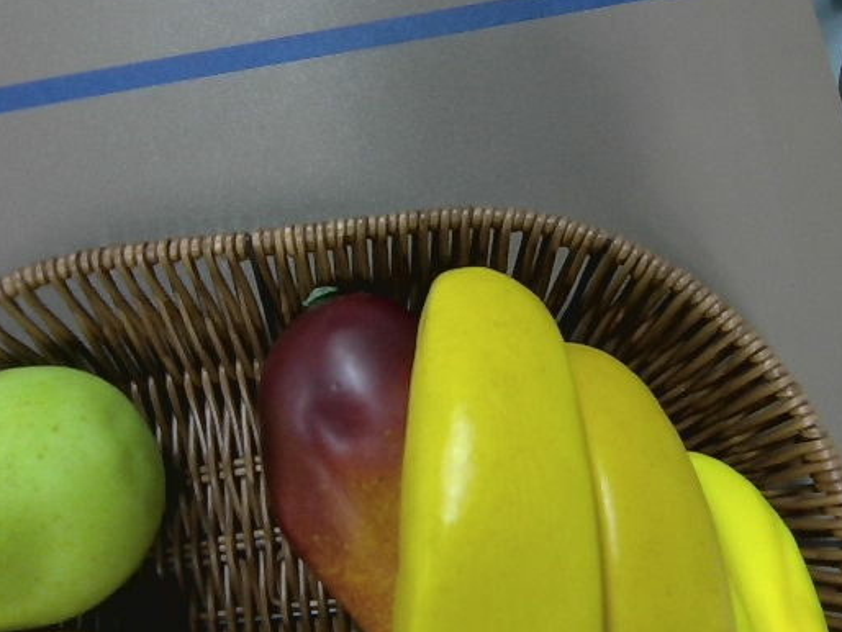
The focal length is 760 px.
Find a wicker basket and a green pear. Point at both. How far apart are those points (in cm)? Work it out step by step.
Wicker basket: at (174, 320), depth ≈ 23.6 cm
Green pear: at (53, 472), depth ≈ 18.4 cm
Offset across the image ≈ 3.6 cm
Depth offset = 23.6 - 18.4 = 5.2 cm
Distance = √(offset across the image² + depth offset²) = √(3.6² + 5.2²) = 6.3 cm
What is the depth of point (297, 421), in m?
0.199
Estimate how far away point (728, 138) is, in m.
0.278
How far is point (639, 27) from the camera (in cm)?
28.4
